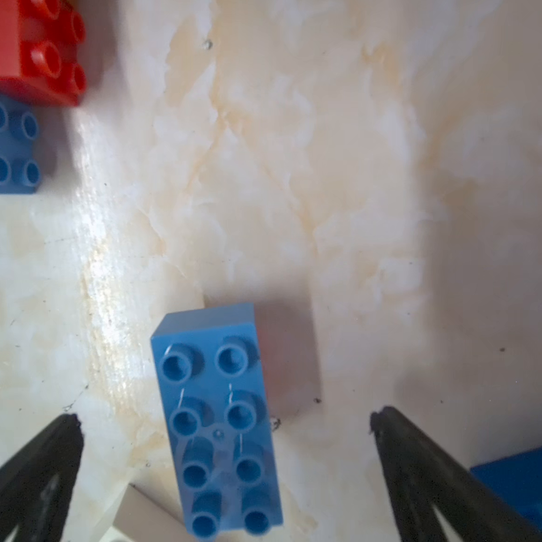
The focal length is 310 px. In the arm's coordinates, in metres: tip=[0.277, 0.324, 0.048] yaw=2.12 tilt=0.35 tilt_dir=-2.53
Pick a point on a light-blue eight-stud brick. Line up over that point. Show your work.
Light-blue eight-stud brick: at (214, 447)
Spot straight below the gripper: (230, 432)
Offset right in the picture: about -0.005 m
Offset up in the picture: about -0.005 m
Picture right, in the arm's axes = (cos(yaw), sin(yaw)) = (cos(2.12), sin(2.12)) = (-0.522, 0.853)
Picture up, in the arm's axes = (-sin(yaw), cos(yaw)) = (-0.853, -0.522)
Move = offset right * picture right + offset up * picture up = -0.005 * (-0.522, 0.853) + (-0.005) * (-0.853, -0.522) = (0.007, -0.002) m
Goal = tip + move = (0.277, 0.324) + (0.007, -0.002) = (0.284, 0.322) m
Length of the move = sqrt(0.007^2 + (-0.002)^2) = 0.007 m
Lined up before the move (within 0.02 m)? 0.007 < 0.02, so yes
